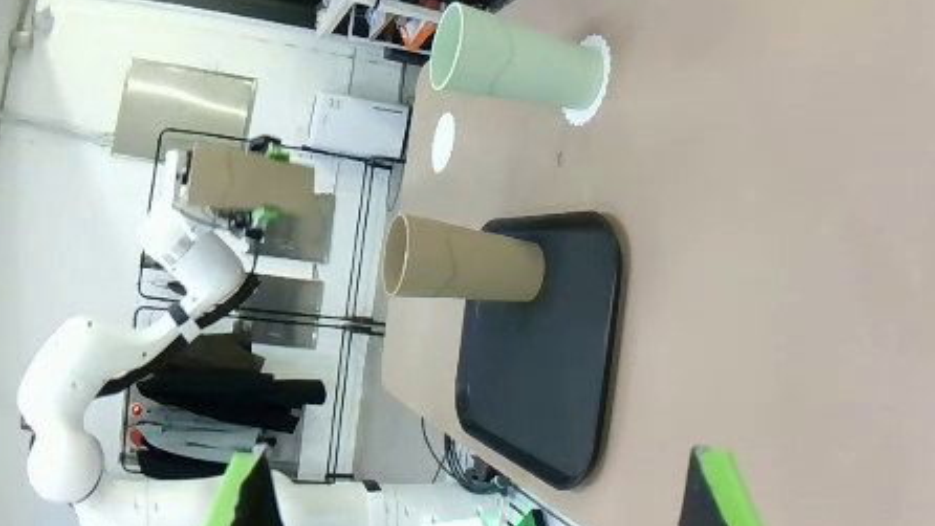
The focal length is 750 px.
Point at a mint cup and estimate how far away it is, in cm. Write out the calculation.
Location: (512, 66)
Opposite edges: (434, 42), (607, 85)
Size in the image = √((607 - 434)² + (85 - 42)²) = 178 px
Physical size ≈ 17.9 cm
Distance = focal length × physical size / size in the image = 750 × 17.9 / 178 = 75.4 cm
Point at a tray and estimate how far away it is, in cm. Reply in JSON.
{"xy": [546, 361], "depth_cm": 76.9}
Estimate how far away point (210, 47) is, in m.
4.437
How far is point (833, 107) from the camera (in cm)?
44.2
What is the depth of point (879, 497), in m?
0.367
